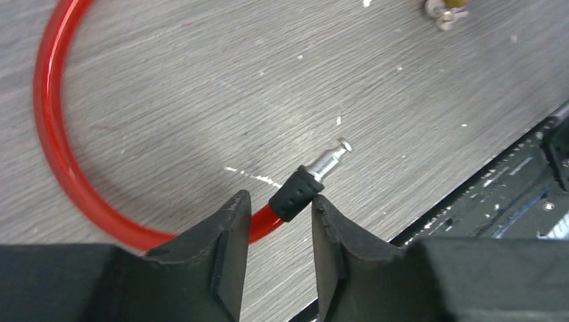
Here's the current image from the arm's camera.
Does point (430, 270) appear closer to the camera than the black ferrule at (296, 194) in this picture? Return JSON. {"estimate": true}
At what distance from the camera does point (112, 228) appear, in cm? Return JSON. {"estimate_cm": 16.8}
Tell me the distance from the viewpoint to point (419, 302). Use cm. Return JSON. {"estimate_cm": 3.7}
Is point (213, 248) more than 4 cm from where the picture was taken? Return JSON. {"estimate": true}
What is the Euclidean distance between the black ferrule at (296, 194) and point (374, 198), in cm? Return JSON. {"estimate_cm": 13.0}
How far away does point (412, 58) sit from the point where this was shot, in cm? Return JSON. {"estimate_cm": 25.8}
Camera distance of point (374, 198), in cm? Return JSON. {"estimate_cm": 24.6}
What distance is point (412, 80) from the camera at, in cm? Return JSON. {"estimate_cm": 25.8}
